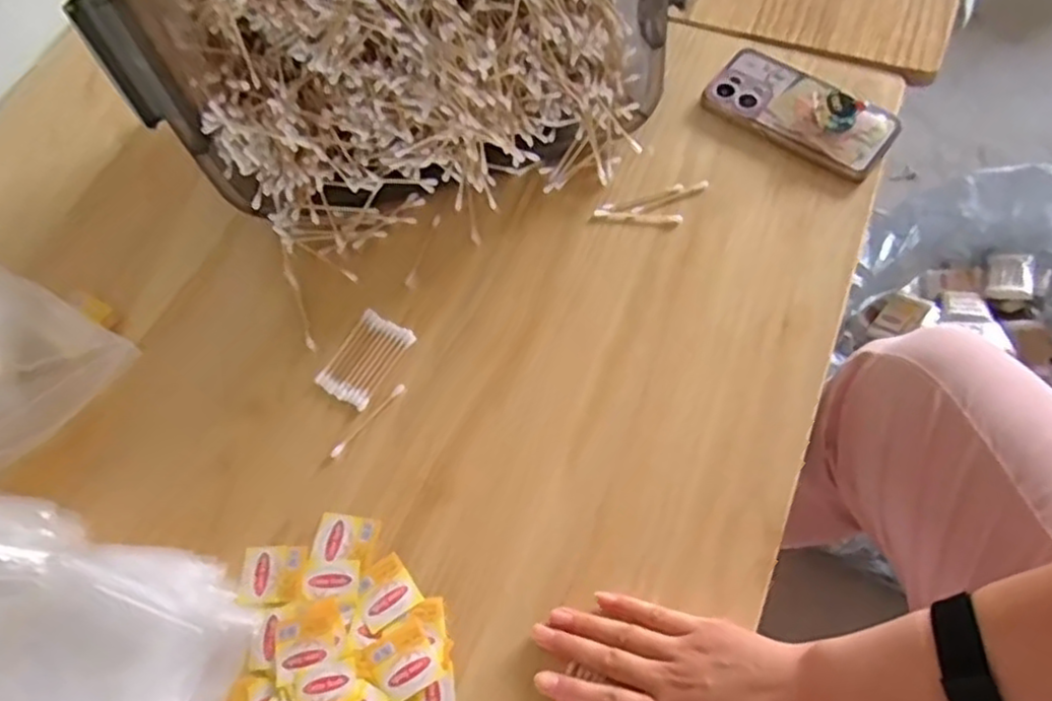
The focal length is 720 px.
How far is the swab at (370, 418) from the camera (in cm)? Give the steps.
Opposite edges: (328, 457), (402, 383)
True size parallel to the image plane ≈ 7.7 cm
Size in pixels = √((402 - 328)² + (457 - 383)²) = 105 px
Depth = focal length × true size / size in pixels = 720 × 7.7 / 105 = 52.8 cm
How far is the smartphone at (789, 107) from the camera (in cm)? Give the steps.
Opposite edges: (719, 70), (886, 153)
True size parallel to the image plane ≈ 16.1 cm
Size in pixels = √((886 - 719)² + (153 - 70)²) = 186 px
Depth = focal length × true size / size in pixels = 720 × 16.1 / 186 = 62.3 cm
